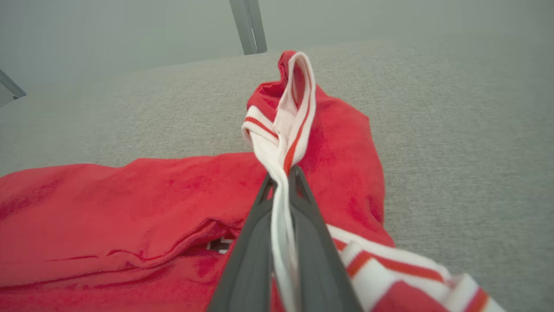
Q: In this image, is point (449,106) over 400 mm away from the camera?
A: No
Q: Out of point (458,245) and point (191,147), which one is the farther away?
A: point (191,147)
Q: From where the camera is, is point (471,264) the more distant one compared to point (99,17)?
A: No
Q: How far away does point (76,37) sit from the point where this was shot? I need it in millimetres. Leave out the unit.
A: 598
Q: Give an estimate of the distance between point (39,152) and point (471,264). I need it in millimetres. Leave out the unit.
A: 412
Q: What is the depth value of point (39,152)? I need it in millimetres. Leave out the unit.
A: 239
